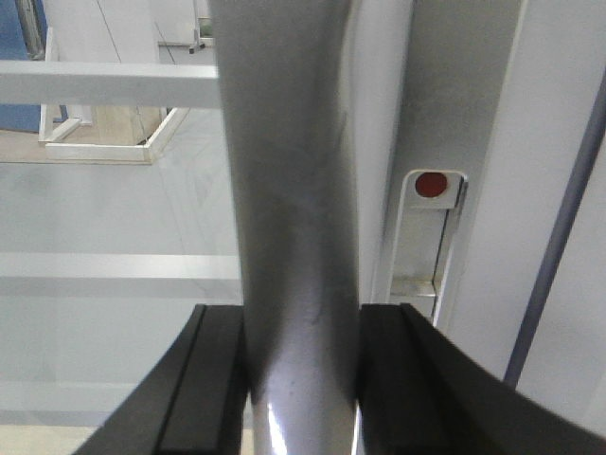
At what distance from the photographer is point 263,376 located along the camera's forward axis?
0.091 metres

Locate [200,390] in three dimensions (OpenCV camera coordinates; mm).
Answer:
(-16, 28, 74)

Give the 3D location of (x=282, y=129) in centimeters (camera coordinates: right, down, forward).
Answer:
(-0.3, -1.2, 6.8)

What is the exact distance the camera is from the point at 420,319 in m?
0.096

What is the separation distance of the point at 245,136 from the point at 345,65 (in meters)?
0.017

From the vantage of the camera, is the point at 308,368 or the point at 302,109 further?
the point at 308,368

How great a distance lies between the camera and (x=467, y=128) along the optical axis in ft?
0.586

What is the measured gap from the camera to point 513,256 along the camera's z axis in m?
0.193

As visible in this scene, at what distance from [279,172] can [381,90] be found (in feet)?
0.489

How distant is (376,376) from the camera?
8.2 cm

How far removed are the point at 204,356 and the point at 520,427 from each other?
0.165ft

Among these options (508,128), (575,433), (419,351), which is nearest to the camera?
(575,433)

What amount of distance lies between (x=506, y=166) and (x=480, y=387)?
12.3 cm

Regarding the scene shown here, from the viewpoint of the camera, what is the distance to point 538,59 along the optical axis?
6.36 inches

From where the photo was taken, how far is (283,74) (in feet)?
0.210

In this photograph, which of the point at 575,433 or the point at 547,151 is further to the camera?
the point at 547,151

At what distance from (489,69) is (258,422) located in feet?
0.458

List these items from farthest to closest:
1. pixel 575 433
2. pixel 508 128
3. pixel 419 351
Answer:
1. pixel 508 128
2. pixel 419 351
3. pixel 575 433

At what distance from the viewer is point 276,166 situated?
0.233 ft

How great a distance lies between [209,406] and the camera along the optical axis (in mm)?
71

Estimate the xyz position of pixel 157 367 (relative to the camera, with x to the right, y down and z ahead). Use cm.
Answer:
(-2.5, 2.7, 8.2)

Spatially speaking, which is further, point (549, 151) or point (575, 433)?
point (549, 151)

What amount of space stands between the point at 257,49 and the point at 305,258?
33 mm
